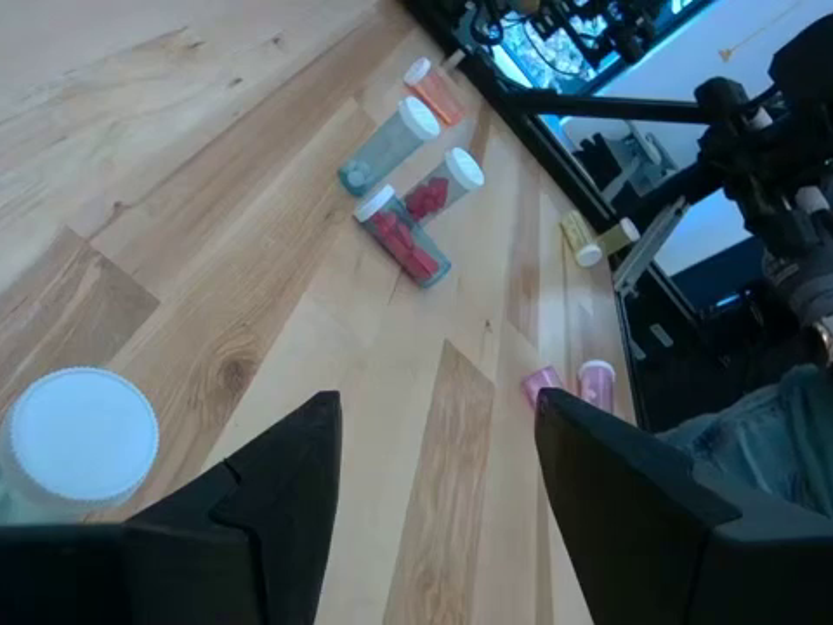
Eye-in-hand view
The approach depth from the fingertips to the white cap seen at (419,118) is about 9.0 in.
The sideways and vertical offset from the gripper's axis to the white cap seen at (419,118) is 0.2 in to the right and 2.1 in up.
